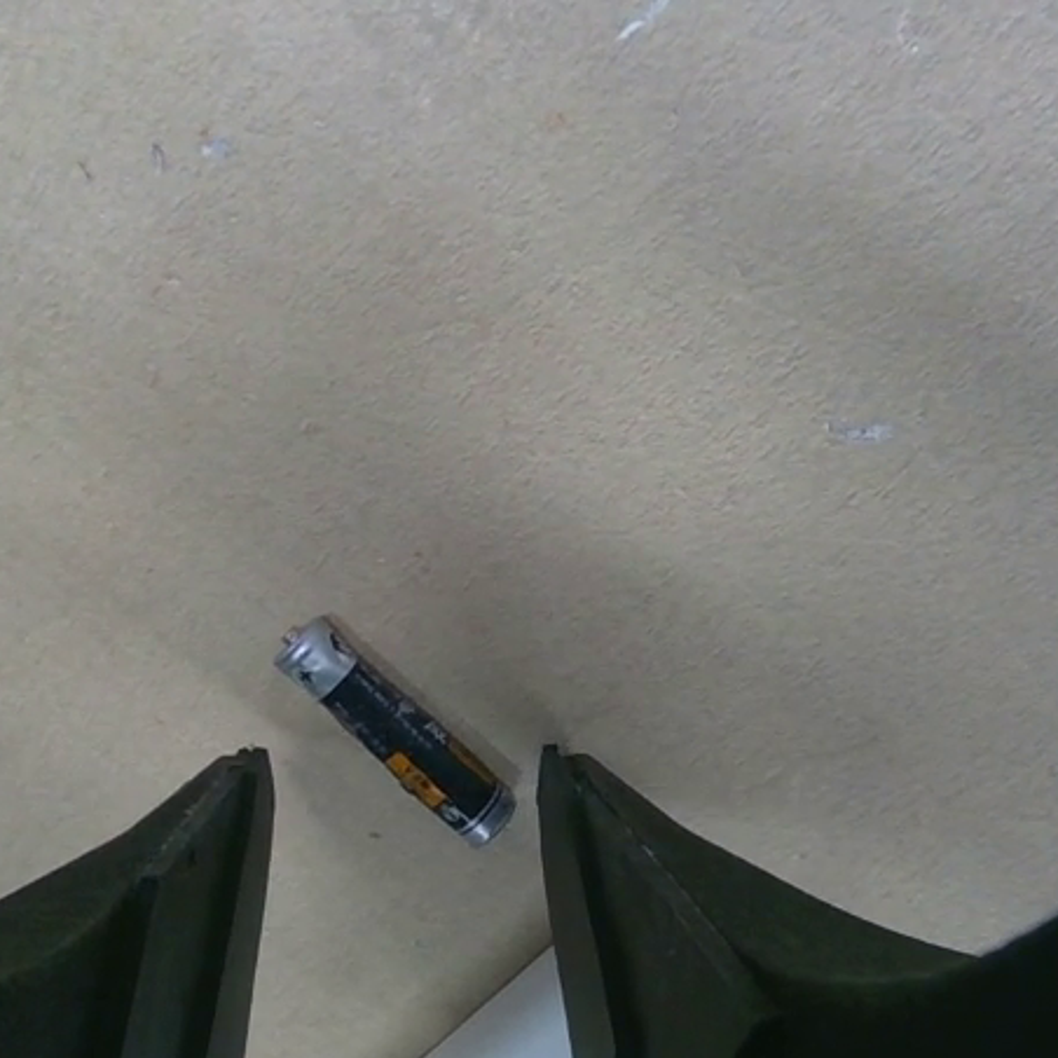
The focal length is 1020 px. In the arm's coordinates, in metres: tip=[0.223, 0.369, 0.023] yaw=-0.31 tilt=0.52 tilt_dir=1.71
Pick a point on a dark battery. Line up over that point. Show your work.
Dark battery: pixel (335, 668)
Where the gripper would land: (415, 736)
Gap right in the picture ≈ -0.013 m
Gap up in the picture ≈ 0.010 m
Picture right, in the arm's axes = (cos(yaw), sin(yaw)) = (cos(-0.31), sin(-0.31)) = (0.952, -0.305)
Picture up, in the arm's axes = (-sin(yaw), cos(yaw)) = (0.305, 0.952)
Move = gap right × picture right + gap up × picture up = -0.013 × (0.952, -0.305) + 0.010 × (0.305, 0.952) = (-0.009, 0.013) m
New position = tip + move = (0.223, 0.369) + (-0.009, 0.013) = (0.214, 0.382) m
Distance to move = √((-0.009)² + 0.013²) = 0.016 m
Lined up to begin with (within 0.02 m)? 0.016 < 0.02, so yes
